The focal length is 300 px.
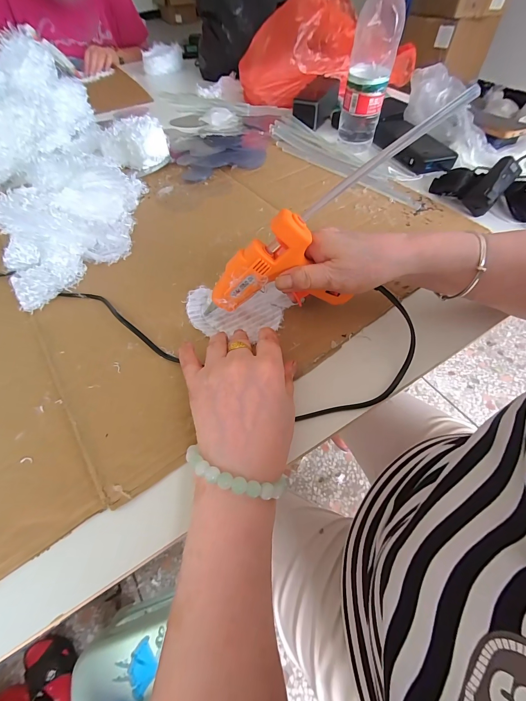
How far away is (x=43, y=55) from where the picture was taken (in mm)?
527

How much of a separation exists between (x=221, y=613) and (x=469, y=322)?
34.5cm

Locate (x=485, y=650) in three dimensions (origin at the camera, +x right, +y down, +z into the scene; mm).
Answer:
(91, 122, 126)

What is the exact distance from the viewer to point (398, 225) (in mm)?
408

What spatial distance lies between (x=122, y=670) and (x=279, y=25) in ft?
4.269

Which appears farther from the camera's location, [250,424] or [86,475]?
[86,475]

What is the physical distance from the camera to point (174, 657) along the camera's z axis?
0.163 meters

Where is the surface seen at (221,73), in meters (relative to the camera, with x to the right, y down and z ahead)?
(-0.103, -0.694, 0.722)

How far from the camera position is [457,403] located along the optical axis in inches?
44.30

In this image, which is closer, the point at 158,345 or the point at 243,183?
the point at 158,345

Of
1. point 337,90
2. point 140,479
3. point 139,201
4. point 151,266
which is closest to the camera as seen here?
point 140,479

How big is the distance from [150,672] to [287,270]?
2.488 ft

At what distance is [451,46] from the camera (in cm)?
179.7

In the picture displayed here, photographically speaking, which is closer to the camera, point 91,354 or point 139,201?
point 91,354

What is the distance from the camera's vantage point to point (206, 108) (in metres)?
0.670

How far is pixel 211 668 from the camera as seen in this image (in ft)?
0.512

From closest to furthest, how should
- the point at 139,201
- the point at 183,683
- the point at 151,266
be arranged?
the point at 183,683 < the point at 151,266 < the point at 139,201

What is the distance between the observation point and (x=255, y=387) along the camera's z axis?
21.0 cm

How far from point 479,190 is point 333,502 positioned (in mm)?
877

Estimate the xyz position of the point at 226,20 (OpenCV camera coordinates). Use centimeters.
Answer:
(-8.5, -76.3, 66.5)

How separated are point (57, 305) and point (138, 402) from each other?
170mm

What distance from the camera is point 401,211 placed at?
1.388 feet
